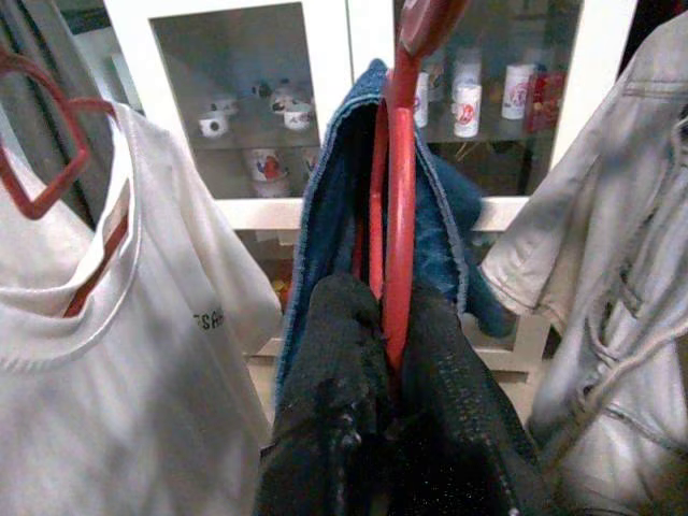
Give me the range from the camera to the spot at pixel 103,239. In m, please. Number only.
0.317
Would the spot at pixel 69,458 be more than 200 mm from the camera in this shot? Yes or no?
yes
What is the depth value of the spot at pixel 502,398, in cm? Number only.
6.4
